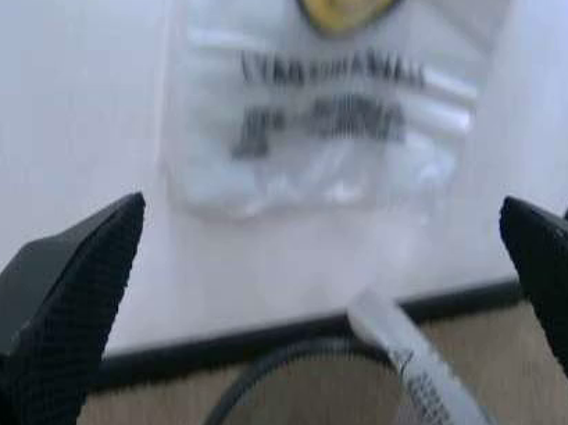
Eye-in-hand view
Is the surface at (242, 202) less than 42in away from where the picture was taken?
yes
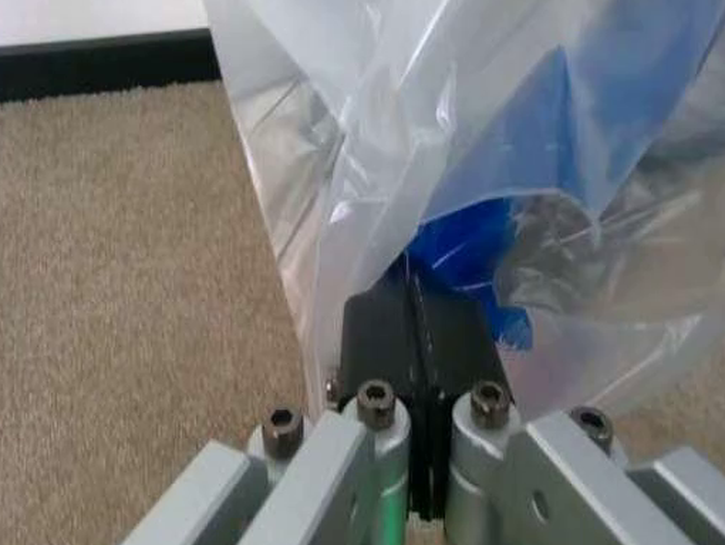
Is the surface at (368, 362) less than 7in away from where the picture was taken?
yes
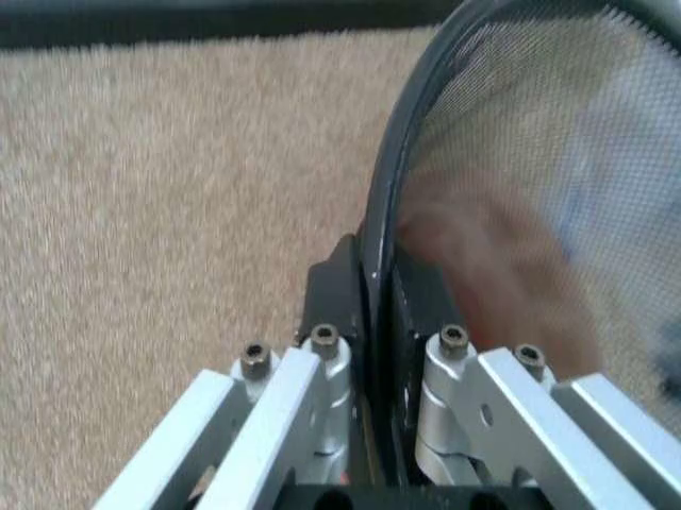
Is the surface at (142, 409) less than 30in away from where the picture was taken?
yes
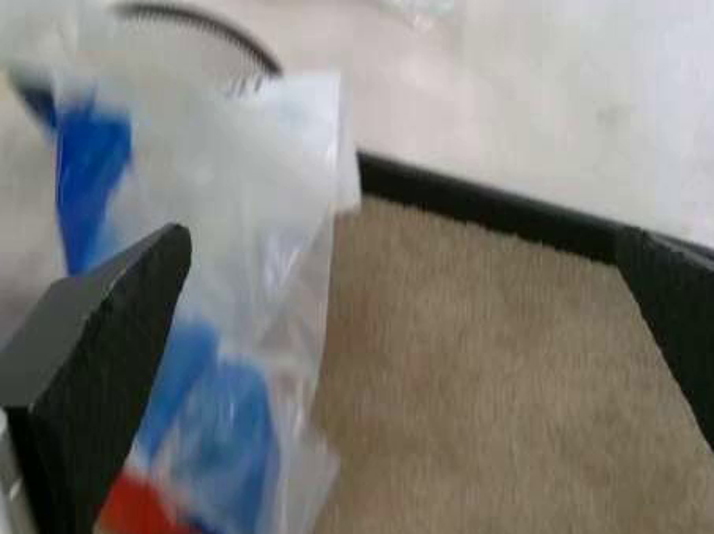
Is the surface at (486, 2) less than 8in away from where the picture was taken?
no
